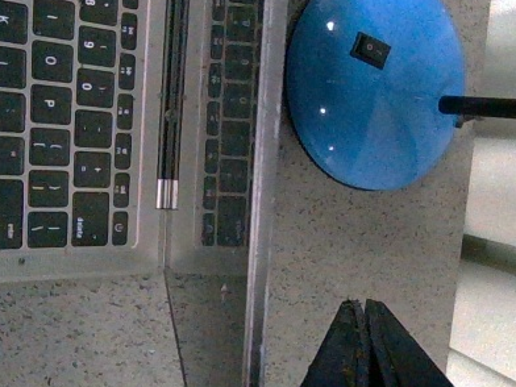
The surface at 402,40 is 3 cm above the work surface.
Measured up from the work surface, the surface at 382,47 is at 3 cm.
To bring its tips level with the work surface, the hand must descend 19 cm.
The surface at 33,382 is 0 cm above the work surface.
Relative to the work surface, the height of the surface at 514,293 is 4 cm.
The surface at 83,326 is 0 cm above the work surface.
